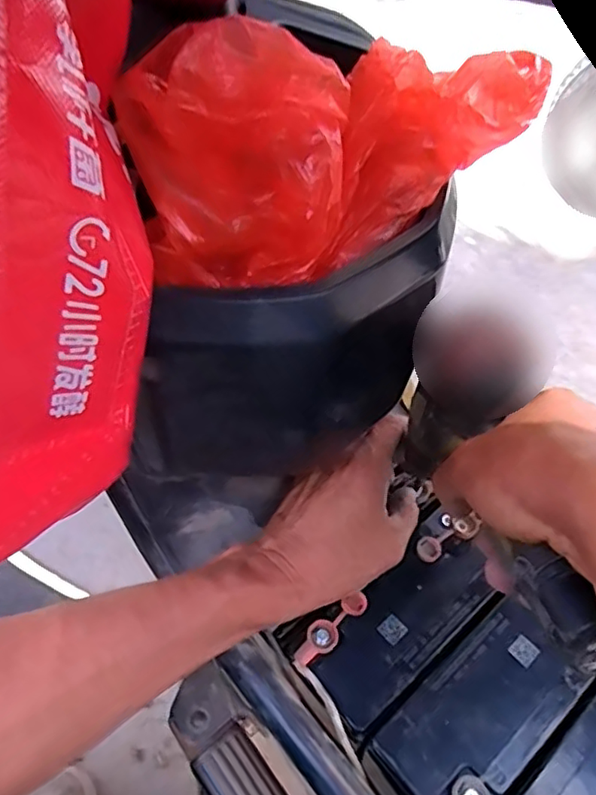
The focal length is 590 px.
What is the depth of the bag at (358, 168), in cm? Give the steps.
Opposite edges: (113, 105), (543, 105)
Actual span ≈ 18.8 cm
Span in pixels = 543 - 113 = 430 px
Distance from the camera = focal length * actual span / span in pixels = 590 * 18.8 / 430 = 25.8 cm
